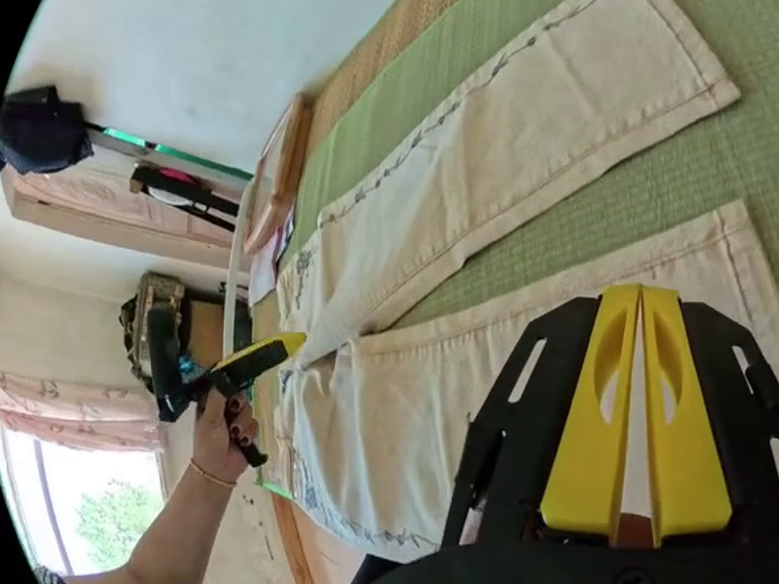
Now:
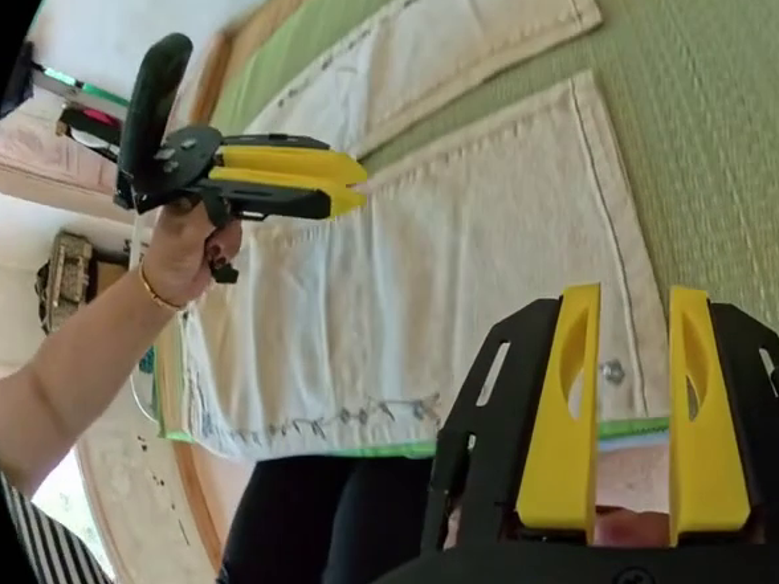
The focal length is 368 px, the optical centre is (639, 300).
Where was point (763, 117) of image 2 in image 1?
out of view
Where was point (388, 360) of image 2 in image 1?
hidden
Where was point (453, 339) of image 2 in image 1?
hidden
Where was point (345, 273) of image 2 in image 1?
[462, 405]
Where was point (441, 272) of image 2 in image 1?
hidden
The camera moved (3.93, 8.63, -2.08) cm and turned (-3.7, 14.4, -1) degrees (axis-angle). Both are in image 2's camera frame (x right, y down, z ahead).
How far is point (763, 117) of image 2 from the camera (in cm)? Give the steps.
Same point in image 1: out of view, so can't triangulate
Depth ≈ 20.6 cm
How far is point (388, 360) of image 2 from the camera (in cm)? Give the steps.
Same point in image 1: hidden, so can't triangulate
Depth ≈ 23.0 cm
